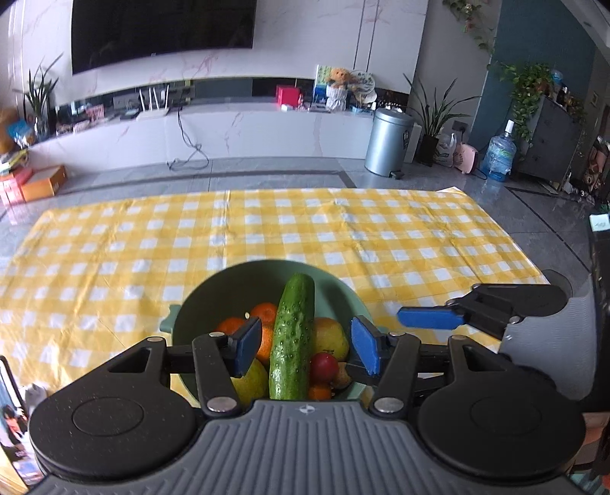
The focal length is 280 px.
Ranking the yellow checked tablecloth seen at (343, 228) and the green bowl seen at (334, 284) by depth, the farther comes out as the yellow checked tablecloth.
Measured from the camera, the metal bin seen at (388, 141) is 155.4 centimetres away.
The white TV bench seen at (229, 133) lies at roughly 155.1 centimetres from the camera.
When point (190, 256) and the cucumber seen at (293, 335) are compared by camera distance, the farther is point (190, 256).
Judging by eye, the red tomato seen at (324, 366) is 24.8 centimetres from the camera.
For point (124, 132) versus point (87, 334), the deeper object is point (124, 132).
